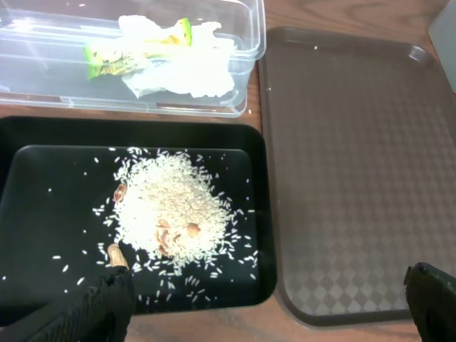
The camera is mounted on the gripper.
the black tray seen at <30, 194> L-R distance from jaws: Left by 236 millimeters.
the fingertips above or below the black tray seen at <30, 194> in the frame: Below.
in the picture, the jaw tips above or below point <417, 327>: Above.
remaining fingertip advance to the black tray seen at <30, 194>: 191 millimeters.
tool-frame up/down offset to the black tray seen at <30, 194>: Down by 81 millimeters.
